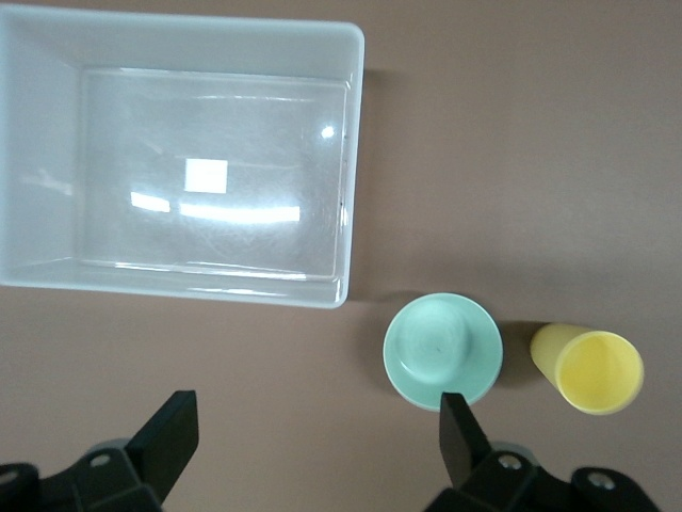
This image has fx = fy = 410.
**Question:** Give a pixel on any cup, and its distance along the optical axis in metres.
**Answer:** (591,369), 0.42 metres

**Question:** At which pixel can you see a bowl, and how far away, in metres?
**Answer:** (441,352), 0.46 metres

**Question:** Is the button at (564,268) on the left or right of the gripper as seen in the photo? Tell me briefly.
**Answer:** No button in view, so I can't say.

